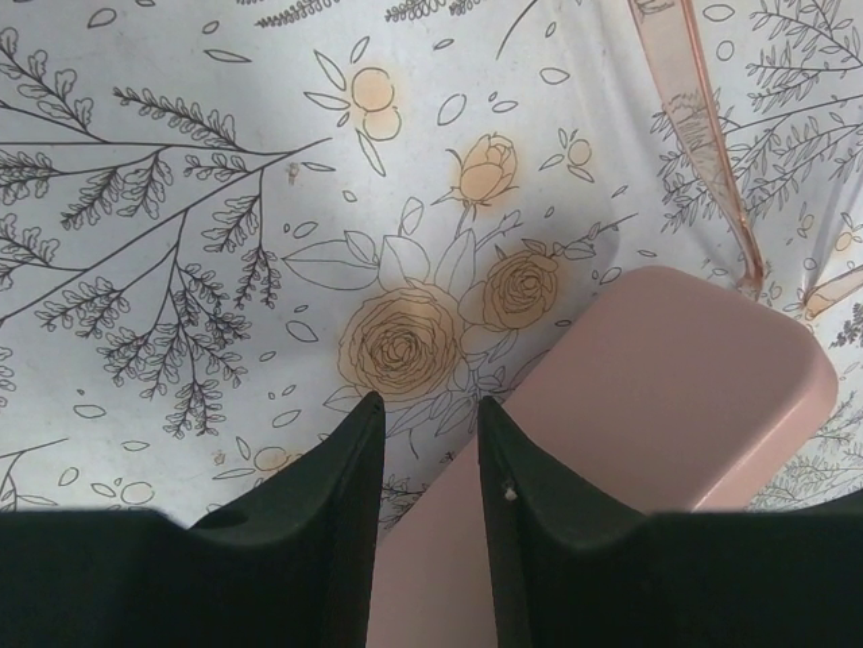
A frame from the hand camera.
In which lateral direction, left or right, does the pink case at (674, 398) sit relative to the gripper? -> right
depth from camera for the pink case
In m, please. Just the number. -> 0.138
